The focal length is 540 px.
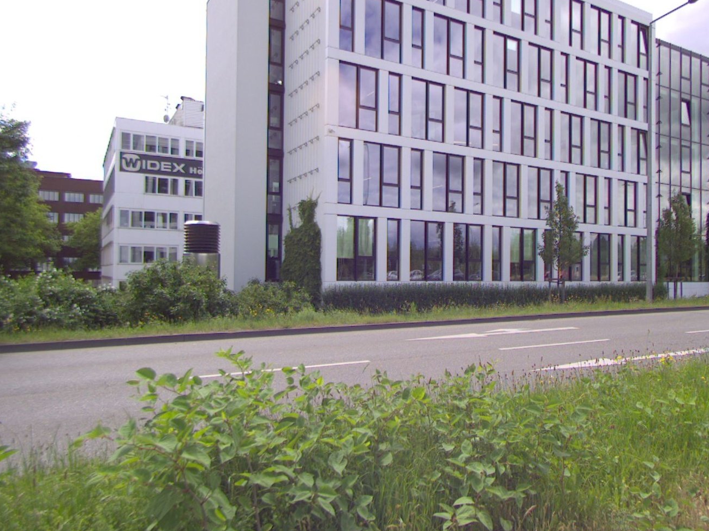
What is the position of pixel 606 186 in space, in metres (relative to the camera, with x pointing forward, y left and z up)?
(34.34, -16.56, 5.02)

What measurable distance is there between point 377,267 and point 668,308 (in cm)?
1301

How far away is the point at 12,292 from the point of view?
14778 millimetres

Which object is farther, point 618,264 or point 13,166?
point 618,264

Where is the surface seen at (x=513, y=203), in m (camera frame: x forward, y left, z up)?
(30.70, -9.29, 3.46)

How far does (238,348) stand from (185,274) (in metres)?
9.08

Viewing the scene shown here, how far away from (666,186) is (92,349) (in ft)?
102

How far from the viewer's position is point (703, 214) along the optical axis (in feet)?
136

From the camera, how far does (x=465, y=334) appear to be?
11093mm

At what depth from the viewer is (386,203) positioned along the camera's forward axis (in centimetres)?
2654

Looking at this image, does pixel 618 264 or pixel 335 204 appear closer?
pixel 335 204

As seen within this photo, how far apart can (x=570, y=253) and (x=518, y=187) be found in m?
6.16

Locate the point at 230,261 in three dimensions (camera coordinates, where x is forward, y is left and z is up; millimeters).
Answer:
(29088, 6561, 173)

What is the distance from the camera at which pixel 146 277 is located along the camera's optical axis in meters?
17.2

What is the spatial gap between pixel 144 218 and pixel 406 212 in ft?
155

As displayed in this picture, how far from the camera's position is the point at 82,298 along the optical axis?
1613cm

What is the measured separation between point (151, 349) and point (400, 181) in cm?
1907

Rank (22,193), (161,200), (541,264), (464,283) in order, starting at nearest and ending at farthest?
(22,193)
(464,283)
(541,264)
(161,200)

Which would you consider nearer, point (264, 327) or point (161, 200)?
point (264, 327)

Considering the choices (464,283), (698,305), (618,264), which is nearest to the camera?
(698,305)

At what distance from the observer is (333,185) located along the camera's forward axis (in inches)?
986

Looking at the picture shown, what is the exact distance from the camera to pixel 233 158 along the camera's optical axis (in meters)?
29.0

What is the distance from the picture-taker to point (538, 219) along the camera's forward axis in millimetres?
31177
